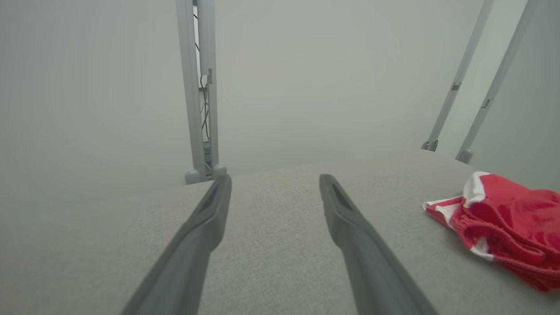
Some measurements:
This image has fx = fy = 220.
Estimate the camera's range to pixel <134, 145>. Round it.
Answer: approx. 52 centimetres
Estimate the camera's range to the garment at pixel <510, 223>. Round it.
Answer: approx. 24 centimetres
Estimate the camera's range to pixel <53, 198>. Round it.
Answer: approx. 49 centimetres
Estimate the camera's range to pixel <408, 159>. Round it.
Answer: approx. 51 centimetres
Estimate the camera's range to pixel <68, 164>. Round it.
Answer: approx. 47 centimetres
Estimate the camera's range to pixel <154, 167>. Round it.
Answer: approx. 57 centimetres
